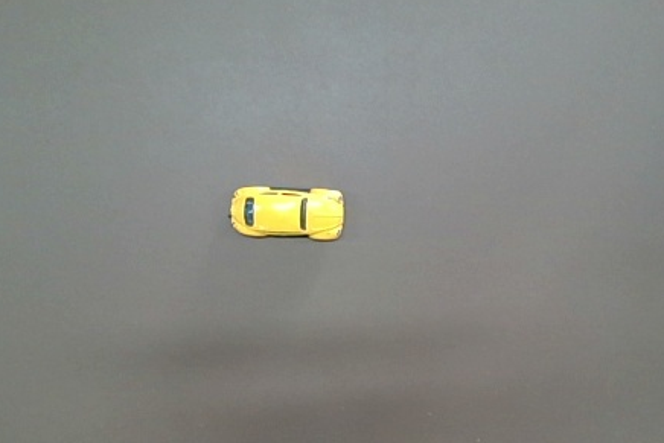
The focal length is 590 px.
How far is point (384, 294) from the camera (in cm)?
58.8
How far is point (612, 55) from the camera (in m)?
0.546
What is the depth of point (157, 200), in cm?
56.4
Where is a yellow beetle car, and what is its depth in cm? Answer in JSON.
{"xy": [262, 209], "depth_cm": 53.4}
